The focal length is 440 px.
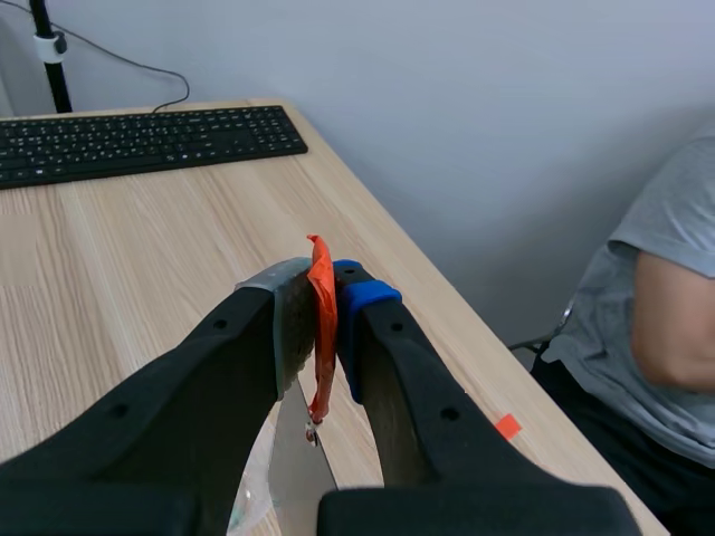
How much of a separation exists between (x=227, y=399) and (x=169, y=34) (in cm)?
83.3

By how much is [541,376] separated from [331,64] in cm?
66.5

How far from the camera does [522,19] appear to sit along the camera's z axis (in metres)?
0.648

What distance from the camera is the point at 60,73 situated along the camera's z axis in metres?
0.621

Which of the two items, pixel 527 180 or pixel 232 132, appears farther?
pixel 527 180

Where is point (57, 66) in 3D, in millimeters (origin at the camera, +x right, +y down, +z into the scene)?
(-436, -284, 613)

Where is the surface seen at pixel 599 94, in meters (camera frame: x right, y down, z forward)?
(0.382, -0.279, 0.703)

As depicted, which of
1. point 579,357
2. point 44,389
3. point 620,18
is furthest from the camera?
point 579,357

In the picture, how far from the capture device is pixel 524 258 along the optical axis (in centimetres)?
96.1

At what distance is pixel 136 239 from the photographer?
505 mm

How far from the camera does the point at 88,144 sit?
56.4 cm

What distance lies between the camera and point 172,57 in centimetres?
76.3

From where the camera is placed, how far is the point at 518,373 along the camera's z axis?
0.521 meters

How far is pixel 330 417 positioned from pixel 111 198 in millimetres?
378

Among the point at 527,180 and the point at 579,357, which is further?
the point at 527,180

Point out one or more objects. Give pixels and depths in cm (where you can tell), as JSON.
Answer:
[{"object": "keyboard", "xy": [146, 139], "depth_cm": 60.2}, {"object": "strip", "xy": [293, 475]}]

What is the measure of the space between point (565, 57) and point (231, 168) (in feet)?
1.772

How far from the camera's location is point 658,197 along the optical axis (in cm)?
61.6
